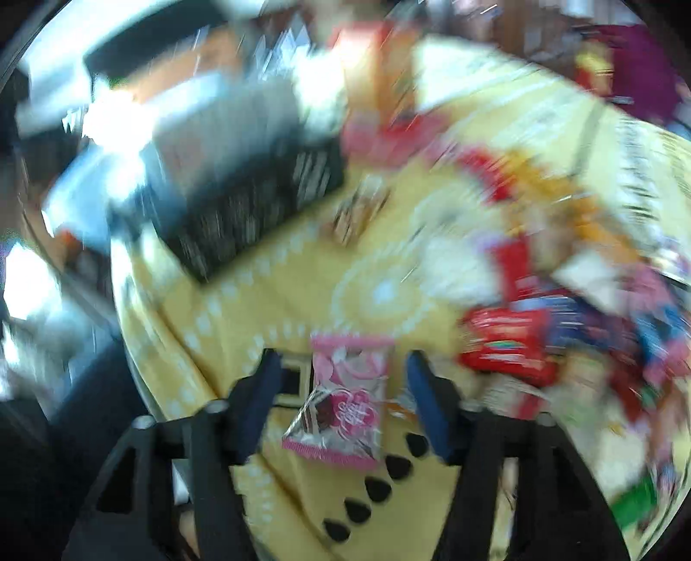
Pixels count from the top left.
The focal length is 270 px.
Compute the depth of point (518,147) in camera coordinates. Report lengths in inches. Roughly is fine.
I'd say 11 in.
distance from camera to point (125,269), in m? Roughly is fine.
Roughly 0.27 m.
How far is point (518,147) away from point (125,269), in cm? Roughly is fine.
My estimate is 58 cm.
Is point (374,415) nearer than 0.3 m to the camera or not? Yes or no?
Yes
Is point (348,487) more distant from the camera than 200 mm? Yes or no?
No
